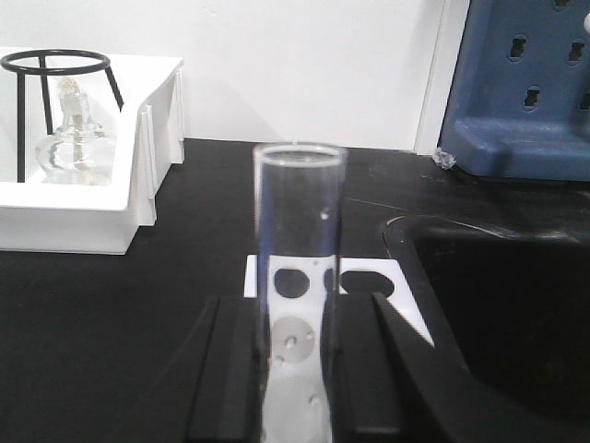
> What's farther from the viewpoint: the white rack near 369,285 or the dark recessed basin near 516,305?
The dark recessed basin.
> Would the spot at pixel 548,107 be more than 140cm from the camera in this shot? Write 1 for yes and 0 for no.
0
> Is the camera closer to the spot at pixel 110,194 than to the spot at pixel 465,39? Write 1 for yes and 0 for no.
1
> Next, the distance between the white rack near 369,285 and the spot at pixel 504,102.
34.3cm.
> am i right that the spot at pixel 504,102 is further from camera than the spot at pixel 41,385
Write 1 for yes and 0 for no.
1
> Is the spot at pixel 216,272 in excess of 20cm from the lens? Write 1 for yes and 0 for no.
1
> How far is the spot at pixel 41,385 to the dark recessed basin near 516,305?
41.3cm.
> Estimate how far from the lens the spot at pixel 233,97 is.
57.5cm.
